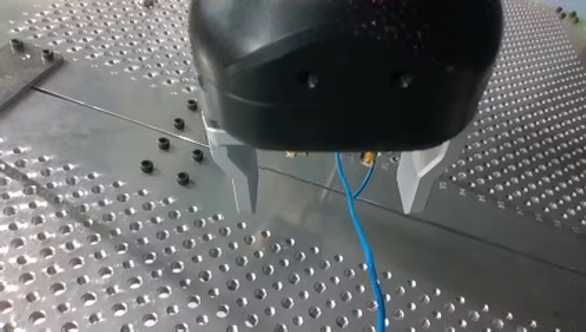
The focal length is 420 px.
From this vantage point, how far off is the surface at x=43, y=287 (mm)? 260 mm
From this vantage point, how far off is the surface at x=419, y=299 (mm)? 320 mm
From this vantage point, how far off is the surface at x=375, y=217 (mm)? 364 mm
From this vantage point, how far off is the surface at x=62, y=38 (mm)? 429 mm
From this vantage point, how far off is the surface at x=174, y=274 (mm)? 286 mm
From this vantage point, how far off is the surface at x=83, y=107 (mm)? 371 mm
